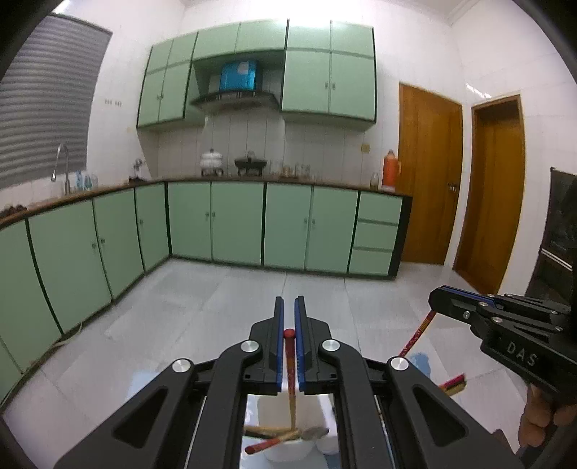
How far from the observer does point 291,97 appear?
1.513m

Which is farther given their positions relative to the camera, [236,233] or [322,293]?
[236,233]

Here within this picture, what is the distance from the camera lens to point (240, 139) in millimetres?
2076

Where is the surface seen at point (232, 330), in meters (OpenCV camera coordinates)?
(-0.320, 0.486, 1.171)

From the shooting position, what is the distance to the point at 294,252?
184.4cm

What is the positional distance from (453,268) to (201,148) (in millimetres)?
3292

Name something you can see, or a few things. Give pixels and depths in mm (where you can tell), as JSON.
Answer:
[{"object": "tiled floor", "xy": [224, 289], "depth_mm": 1586}, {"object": "red-topped chopstick", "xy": [290, 375]}, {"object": "white utensil holder", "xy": [289, 447]}]

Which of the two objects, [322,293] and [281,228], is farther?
[281,228]

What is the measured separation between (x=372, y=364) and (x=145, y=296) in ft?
5.570

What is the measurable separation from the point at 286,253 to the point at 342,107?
1313mm

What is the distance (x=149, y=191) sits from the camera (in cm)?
152.9

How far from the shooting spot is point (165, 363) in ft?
2.784

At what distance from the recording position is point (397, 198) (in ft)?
5.250

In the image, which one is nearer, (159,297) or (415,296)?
(159,297)

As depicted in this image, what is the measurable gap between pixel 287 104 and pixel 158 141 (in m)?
1.672

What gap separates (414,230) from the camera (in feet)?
7.291

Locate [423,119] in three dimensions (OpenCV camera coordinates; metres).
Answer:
(1.472, -1.379, 1.797)

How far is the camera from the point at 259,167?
74.54 inches
